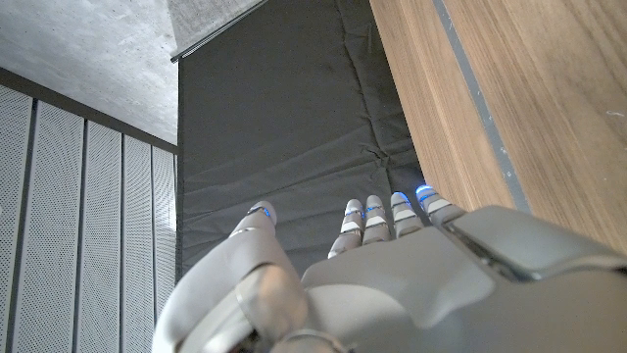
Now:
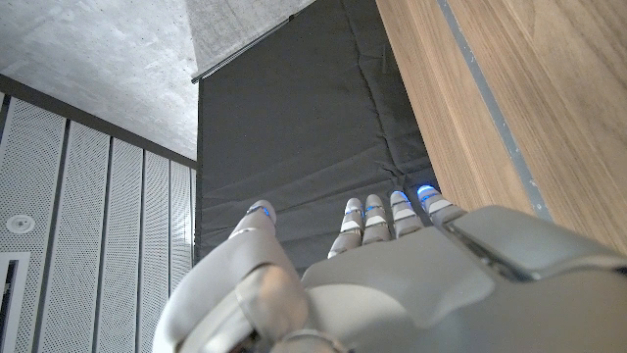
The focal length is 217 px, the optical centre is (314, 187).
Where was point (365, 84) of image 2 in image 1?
[351, 64]
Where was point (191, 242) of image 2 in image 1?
[175, 229]
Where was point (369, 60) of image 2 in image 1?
[355, 39]
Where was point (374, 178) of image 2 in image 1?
[359, 160]
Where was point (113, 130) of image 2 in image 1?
[87, 113]
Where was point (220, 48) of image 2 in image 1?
[201, 24]
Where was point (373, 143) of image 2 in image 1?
[358, 125]
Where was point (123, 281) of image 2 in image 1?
[103, 274]
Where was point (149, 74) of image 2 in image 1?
[124, 51]
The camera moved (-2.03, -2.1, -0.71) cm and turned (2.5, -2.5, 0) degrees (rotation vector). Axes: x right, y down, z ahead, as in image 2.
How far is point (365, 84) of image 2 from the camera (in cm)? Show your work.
Match in image 1: (351, 64)
Lens distortion: small, but non-square pixels can throw off triangulation
Depth ~ 71.1 cm
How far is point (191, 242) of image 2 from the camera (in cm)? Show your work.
Match in image 1: (175, 229)
Lens distortion: small
Corrected for the turn = (175, 229) rotated by (-2.5, 2.5, 0) degrees = (187, 238)
Shift in x = 187 - 191 = -4 px, too small to triangulate
Depth ~ 173.9 cm
